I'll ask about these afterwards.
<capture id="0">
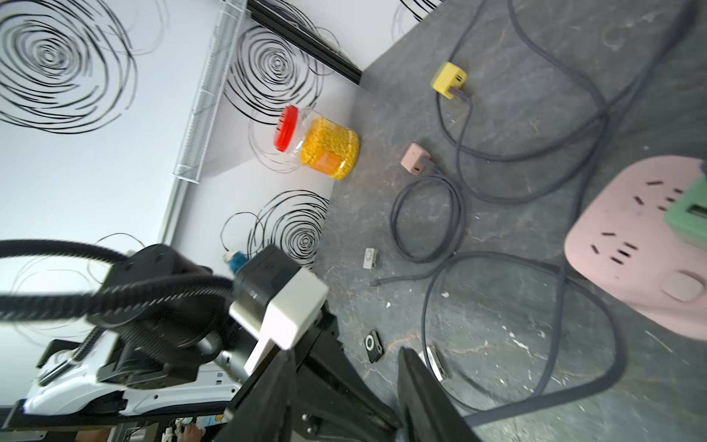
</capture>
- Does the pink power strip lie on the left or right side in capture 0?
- Right.
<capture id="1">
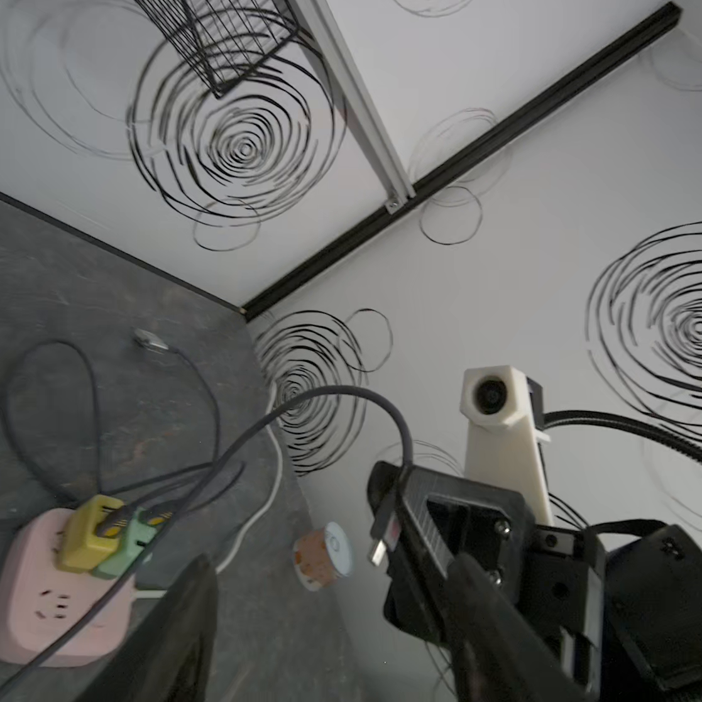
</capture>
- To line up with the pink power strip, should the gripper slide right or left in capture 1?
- Left.
